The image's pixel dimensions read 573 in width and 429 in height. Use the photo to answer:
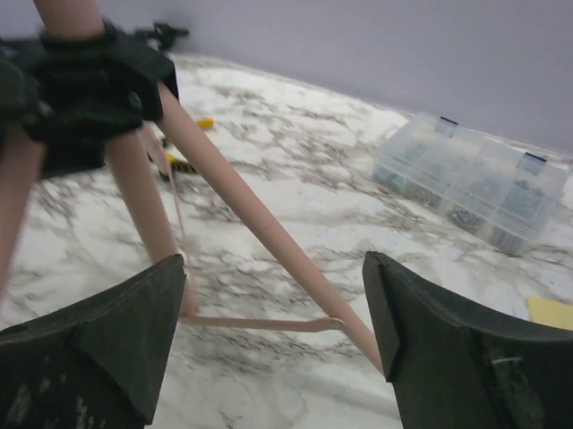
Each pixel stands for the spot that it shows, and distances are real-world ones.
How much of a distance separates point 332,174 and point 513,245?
226 millimetres

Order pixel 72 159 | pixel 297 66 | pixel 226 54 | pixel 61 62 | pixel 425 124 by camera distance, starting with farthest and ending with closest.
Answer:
pixel 226 54, pixel 297 66, pixel 425 124, pixel 72 159, pixel 61 62

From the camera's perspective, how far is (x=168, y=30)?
66.5 cm

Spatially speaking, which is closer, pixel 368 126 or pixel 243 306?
pixel 243 306

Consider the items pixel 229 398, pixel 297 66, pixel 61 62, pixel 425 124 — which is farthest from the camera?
pixel 297 66

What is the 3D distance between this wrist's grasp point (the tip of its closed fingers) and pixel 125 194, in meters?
0.089

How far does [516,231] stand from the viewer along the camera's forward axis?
0.371 metres

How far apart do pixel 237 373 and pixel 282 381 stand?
3.9 centimetres

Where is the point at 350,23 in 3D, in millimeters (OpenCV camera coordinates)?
(95, -302, 542)

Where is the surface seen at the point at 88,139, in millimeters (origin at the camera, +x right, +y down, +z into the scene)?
(-74, -28, 128)

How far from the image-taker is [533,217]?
37.6cm

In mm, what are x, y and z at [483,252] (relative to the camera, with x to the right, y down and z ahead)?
(219, 40, 393)

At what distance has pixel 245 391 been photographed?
28.9 centimetres

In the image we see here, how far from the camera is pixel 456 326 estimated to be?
2.89 inches

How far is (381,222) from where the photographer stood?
418 millimetres

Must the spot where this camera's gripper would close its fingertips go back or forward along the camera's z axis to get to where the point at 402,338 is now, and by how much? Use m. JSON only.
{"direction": "back", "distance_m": 0.040}

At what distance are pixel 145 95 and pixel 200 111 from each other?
455 mm

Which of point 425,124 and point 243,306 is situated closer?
point 243,306

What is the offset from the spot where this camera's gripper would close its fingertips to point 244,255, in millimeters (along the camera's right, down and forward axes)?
(-42, 22, 230)

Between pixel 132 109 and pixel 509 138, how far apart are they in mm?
590

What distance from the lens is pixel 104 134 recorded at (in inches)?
4.99

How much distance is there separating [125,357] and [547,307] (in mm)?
393

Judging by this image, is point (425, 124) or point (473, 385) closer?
point (473, 385)

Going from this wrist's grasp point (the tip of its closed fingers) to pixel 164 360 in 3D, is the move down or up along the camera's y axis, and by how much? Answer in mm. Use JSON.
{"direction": "down", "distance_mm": 32}

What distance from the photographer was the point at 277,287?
35.5 centimetres

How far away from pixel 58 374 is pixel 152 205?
0.128m

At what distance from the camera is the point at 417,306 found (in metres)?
0.094
